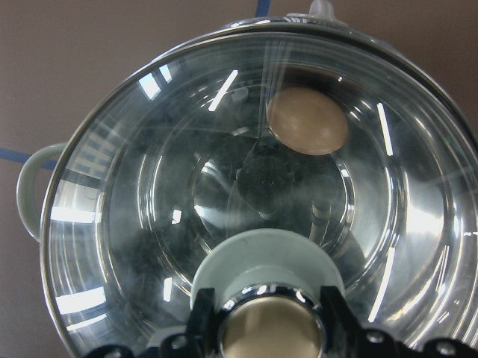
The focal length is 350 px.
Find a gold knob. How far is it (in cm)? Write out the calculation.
Pixel: (270, 337)
Endpoints: (222, 325), (317, 325)
Size in the image = 317 - 222 = 95 px
Physical size ~ 3.5 cm
Distance from the camera = focal length * physical size / size in the image = 350 * 3.5 / 95 = 12.9 cm
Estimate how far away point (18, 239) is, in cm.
34.1
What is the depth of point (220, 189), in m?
0.27
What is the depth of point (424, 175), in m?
0.20
